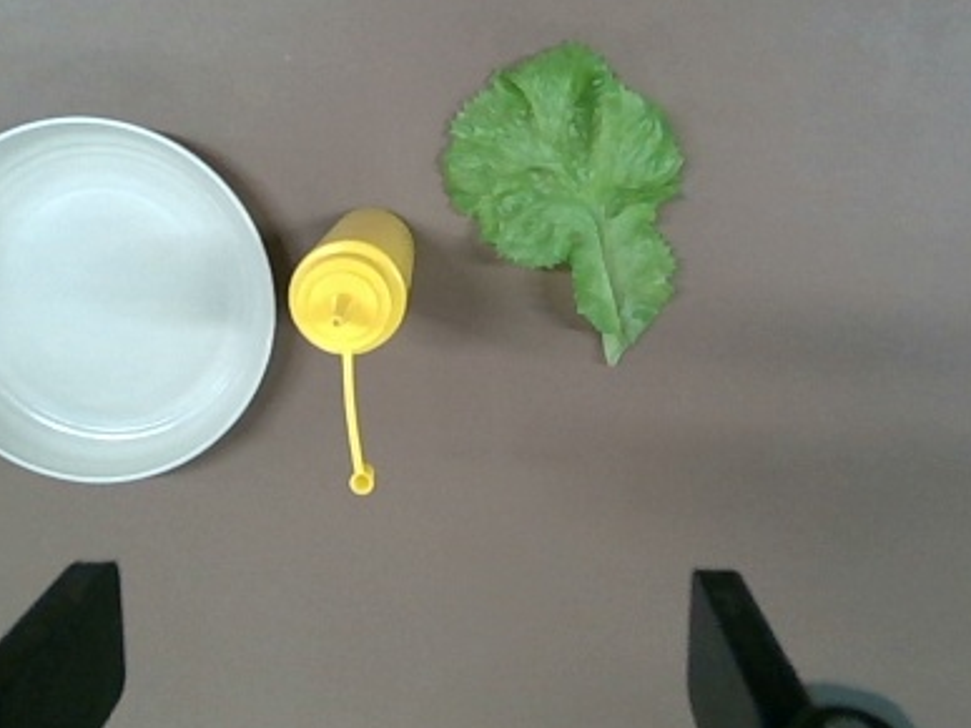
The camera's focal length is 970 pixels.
**Question:** Looking at the image, is the leaf situated on the gripper's left or right?
**Answer:** right

**Question:** how far is the leaf off the gripper line vertically in the hand cam
I need it in millimeters.
**Answer:** up by 53

**Question:** find the forward offset of the leaf from the fingertips along the approach axis
I need it in millimeters. Digits only.
**Answer:** 356

